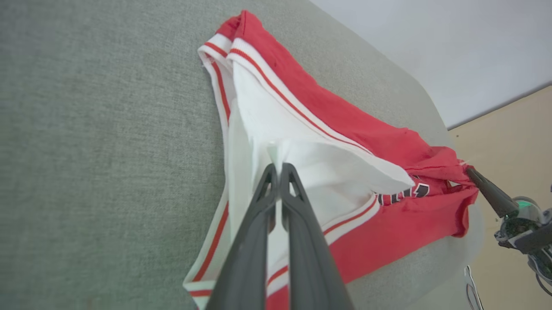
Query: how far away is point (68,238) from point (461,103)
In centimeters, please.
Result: They're about 143.3 centimeters apart.
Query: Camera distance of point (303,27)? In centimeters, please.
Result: 25.4 centimeters from the camera.
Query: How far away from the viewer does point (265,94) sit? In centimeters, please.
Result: 15.2 centimeters or so.
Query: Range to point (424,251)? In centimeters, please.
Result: That's 25.9 centimeters.
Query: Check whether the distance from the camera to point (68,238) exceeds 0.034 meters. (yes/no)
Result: yes
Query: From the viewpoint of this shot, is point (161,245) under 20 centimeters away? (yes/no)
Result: yes
